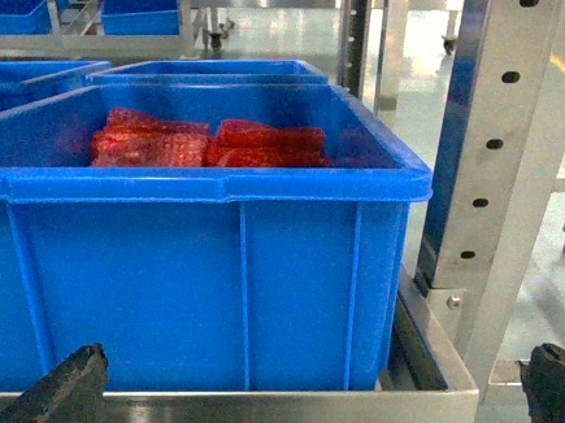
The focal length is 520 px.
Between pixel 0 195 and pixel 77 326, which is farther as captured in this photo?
pixel 77 326

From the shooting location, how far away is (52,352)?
0.341m

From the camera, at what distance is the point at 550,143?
431 millimetres

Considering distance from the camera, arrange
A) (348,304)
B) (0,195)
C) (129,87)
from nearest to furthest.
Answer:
1. (0,195)
2. (348,304)
3. (129,87)

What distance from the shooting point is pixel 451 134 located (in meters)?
0.415

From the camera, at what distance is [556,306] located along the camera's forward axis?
1.026m

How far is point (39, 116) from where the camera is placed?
553mm

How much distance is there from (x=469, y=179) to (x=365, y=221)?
144 mm

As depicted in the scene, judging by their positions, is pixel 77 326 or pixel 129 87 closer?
pixel 77 326

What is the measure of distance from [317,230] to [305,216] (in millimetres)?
12

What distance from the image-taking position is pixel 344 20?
0.993 meters

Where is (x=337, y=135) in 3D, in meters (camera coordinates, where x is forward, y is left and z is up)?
(0.628, -0.064, 0.089)

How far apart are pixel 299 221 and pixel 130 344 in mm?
142

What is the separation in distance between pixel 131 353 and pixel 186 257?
8.5cm

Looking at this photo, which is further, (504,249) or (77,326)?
(504,249)

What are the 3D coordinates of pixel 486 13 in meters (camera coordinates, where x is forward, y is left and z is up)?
(0.354, -0.133, 0.130)

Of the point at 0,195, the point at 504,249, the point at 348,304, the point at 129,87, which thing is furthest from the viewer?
the point at 129,87

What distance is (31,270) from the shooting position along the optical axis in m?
0.317

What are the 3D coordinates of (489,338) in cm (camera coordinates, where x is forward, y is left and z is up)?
(52.9, -20.9, -12.9)

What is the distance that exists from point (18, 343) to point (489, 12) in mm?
381

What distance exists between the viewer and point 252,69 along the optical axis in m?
1.154

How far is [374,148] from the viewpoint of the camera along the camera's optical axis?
0.386 meters

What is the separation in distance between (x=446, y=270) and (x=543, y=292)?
73.3cm
